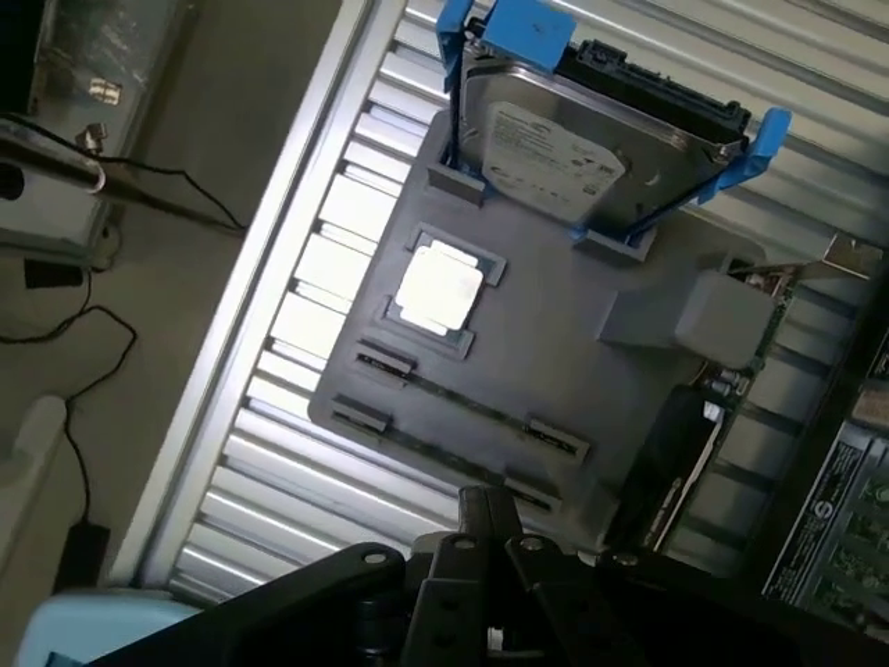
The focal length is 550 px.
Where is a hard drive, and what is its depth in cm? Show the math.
Position in the image: (597, 142)
Endpoints: (461, 79), (701, 185)
Size in the image = √((701 − 461)² + (185 − 79)²) = 262 px
True size ≈ 9.8 cm
Depth = focal length × true size / size in the image = 550 × 9.8 / 262 = 20.6 cm
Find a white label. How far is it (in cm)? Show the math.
Position in the image: (547, 167)
Endpoints: (487, 139), (605, 193)
Size in the image = √((605 − 487)² + (193 − 139)²) = 130 px
True size ≈ 5.9 cm
Depth = focal length × true size / size in the image = 550 × 5.9 / 130 = 25.0 cm
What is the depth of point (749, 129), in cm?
32.8
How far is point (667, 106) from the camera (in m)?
0.178
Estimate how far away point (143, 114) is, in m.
1.090
